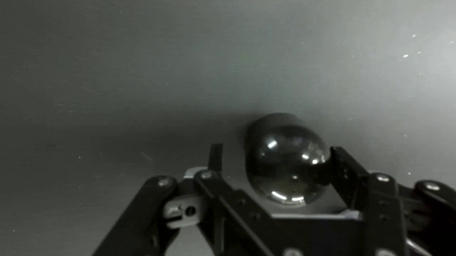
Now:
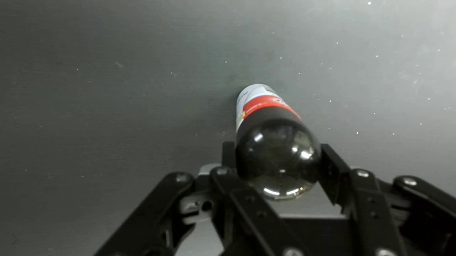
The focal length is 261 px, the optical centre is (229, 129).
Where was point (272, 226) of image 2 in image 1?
on the gripper
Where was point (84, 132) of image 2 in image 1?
[80, 244]
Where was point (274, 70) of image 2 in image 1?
hidden
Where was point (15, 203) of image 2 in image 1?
out of view
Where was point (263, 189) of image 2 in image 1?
moved
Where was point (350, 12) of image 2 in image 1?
out of view
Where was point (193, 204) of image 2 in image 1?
on the gripper
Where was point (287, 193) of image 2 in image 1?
moved
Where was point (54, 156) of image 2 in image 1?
out of view
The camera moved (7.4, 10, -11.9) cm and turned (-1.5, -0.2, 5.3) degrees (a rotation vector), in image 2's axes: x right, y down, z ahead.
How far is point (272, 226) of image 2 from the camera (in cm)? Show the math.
Match in image 1: it moves with the camera, so can't triangulate
Depth ≈ 8.1 cm
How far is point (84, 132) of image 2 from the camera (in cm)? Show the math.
Match in image 1: (80, 244)
Lens distortion: small
Corrected for the turn = (80, 244) rotated by (1.5, 0.2, -5.3) degrees = (94, 249)
Shift in y = 249 - 132 = 117 px
Pixels from centre = 249 - 129 = 120 px
Depth = (focal length × move down - pixels from centre × move ahead) / shift = (261 × 10 - 120 × (-11.9)) / 117 = (2610 - (-1428)) / 117 = 4038 / 117 = 34.5 cm
